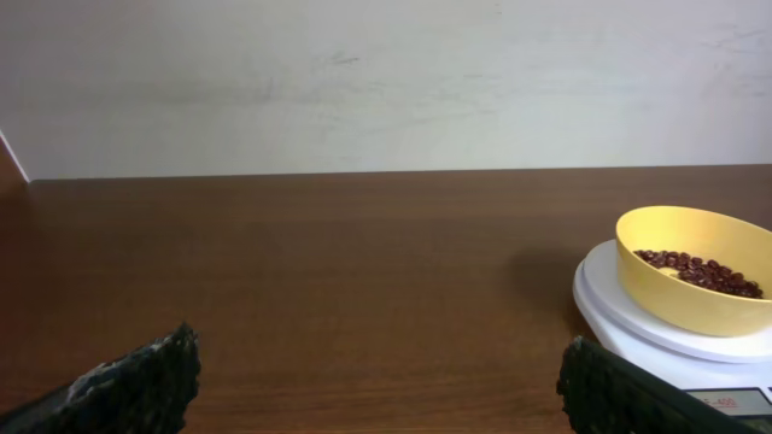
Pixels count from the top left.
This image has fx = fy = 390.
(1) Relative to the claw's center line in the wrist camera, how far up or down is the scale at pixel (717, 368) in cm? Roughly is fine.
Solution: 14 down
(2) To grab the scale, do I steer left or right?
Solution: right
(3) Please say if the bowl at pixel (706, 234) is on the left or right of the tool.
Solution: right
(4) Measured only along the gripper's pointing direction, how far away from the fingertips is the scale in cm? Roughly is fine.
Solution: 12
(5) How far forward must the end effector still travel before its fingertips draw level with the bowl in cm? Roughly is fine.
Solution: 22
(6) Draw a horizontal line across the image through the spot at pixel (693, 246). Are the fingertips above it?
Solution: no
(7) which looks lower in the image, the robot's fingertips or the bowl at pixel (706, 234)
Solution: the robot's fingertips
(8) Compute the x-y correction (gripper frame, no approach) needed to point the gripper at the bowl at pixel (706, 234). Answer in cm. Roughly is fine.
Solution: 27 right; 8 down
